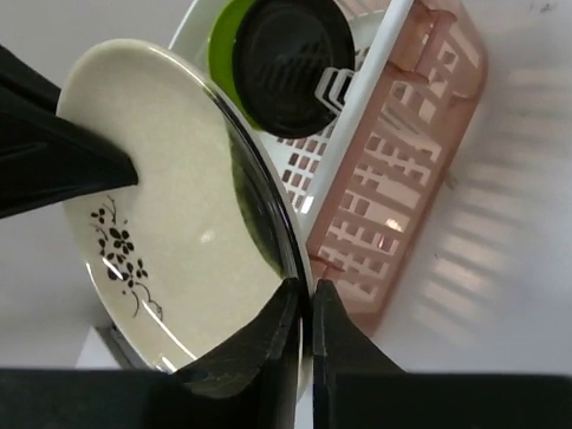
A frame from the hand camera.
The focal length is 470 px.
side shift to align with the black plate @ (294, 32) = 29 mm to the left
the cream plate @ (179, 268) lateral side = Left
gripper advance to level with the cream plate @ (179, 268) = 40 mm
